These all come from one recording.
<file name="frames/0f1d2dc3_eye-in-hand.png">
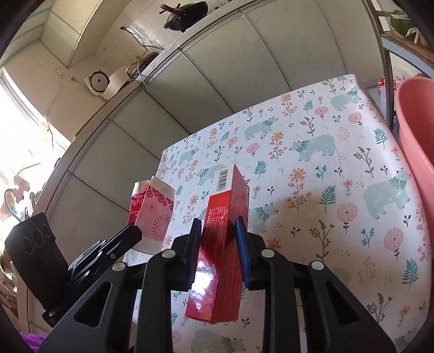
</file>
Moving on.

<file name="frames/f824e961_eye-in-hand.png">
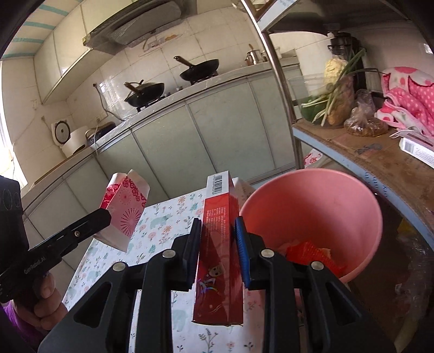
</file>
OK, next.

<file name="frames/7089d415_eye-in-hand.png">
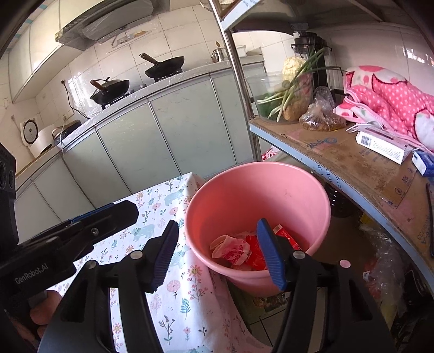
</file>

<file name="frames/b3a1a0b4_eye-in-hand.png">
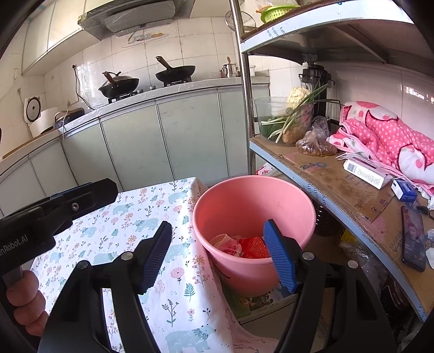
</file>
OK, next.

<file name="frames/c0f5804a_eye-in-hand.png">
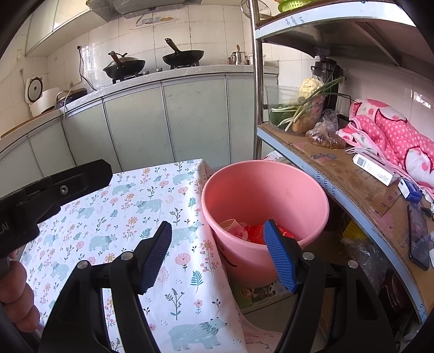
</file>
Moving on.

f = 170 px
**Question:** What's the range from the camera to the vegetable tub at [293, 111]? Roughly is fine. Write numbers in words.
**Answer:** forty-seven centimetres

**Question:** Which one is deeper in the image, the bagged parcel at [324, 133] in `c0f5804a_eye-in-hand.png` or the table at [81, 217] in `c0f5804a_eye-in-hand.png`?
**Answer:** the bagged parcel

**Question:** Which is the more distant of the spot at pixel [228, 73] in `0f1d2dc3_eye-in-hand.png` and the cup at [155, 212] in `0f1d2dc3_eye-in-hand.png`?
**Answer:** the spot at pixel [228, 73] in `0f1d2dc3_eye-in-hand.png`

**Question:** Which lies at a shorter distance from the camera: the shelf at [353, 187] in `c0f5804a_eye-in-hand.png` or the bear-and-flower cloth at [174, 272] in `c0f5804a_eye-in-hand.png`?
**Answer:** the bear-and-flower cloth

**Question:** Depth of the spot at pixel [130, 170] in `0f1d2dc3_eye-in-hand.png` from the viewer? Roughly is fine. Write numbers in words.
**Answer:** seventy-seven centimetres

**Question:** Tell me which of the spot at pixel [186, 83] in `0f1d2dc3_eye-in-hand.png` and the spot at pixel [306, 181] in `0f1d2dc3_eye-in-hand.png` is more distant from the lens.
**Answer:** the spot at pixel [186, 83] in `0f1d2dc3_eye-in-hand.png`

